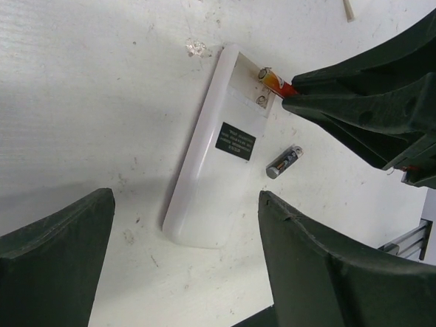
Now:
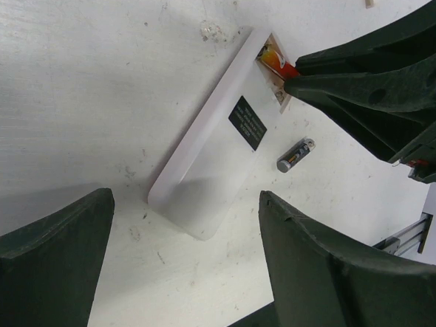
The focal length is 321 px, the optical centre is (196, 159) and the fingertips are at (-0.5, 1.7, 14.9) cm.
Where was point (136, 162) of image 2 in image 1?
[128, 169]
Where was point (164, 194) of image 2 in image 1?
[157, 200]
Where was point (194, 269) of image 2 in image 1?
[188, 272]
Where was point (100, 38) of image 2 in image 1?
[93, 57]
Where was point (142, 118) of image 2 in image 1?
[133, 128]
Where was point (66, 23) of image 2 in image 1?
[62, 44]
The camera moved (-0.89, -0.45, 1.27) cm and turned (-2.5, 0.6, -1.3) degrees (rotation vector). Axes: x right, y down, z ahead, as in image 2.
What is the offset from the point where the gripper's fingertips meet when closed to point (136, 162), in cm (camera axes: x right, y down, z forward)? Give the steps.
In image 1: (128, 169)
Lens distortion: small
Without the rotation = (128, 169) rotated by (2.5, -0.6, 1.3) degrees = (124, 153)
Shift in x = 124 - 136 = -12 px
Pixels from centre = 124 - 196 = -72 px
Depth = (focal length * move right - pixels from centre * move ahead) / shift = (321 * (-0.89) - (-72) * 1.27) / (-12) = (-285.69 - (-91.44)) / (-12) = -194.25 / (-12) = 16.2 cm
Right of the camera = (x - centre x) * depth / focal length = (136 - 196) * 16.2 / 321 = -3.0 cm
Down from the camera = (y - centre y) * depth / focal length = (162 - 159) * 16.2 / 321 = 0.2 cm
From the fingertips = (right, down, depth) - fingertips = (-3.0, 0.2, 16.2) - (-0.5, 1.7, 14.9) = (-2.5, -1.5, 1.3) cm
Between the fingers? no
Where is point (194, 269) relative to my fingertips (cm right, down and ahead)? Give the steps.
In image 1: (188, 272)
Lens distortion: small, but the shift is too small to rely on once the turn is undone
Depth: about 22.5 cm
Right of the camera = (x - centre x) * depth / focal length = (194 - 196) * 22.5 / 321 = -0.1 cm
Down from the camera = (y - centre y) * depth / focal length = (269 - 159) * 22.5 / 321 = 7.7 cm
From the fingertips = (right, down, depth) - fingertips = (-0.1, 7.7, 22.5) - (-0.5, 1.7, 14.9) = (0.4, 6.0, 7.6) cm
Between the fingers? no
